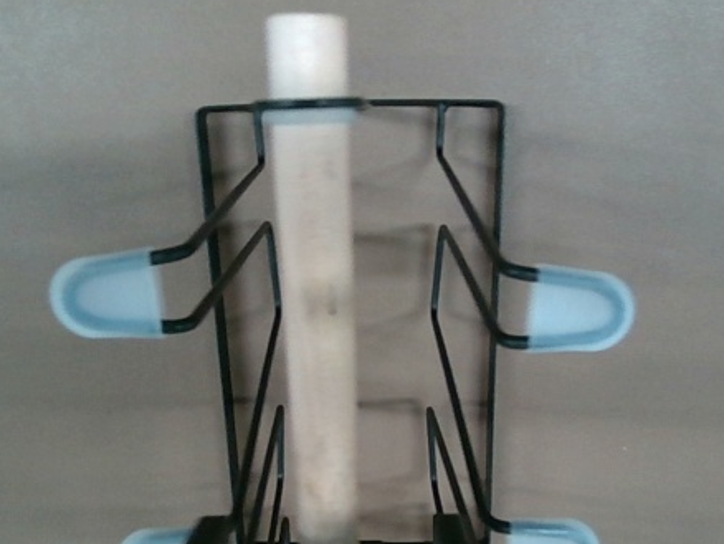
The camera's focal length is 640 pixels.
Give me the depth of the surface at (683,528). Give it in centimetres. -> 32.8 centimetres
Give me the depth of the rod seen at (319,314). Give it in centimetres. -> 12.1 centimetres
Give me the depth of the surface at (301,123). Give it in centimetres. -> 11.1 centimetres
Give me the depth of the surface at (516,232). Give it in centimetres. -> 29.2 centimetres
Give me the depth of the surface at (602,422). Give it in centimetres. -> 31.4 centimetres
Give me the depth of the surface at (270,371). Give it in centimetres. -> 31.2 centimetres
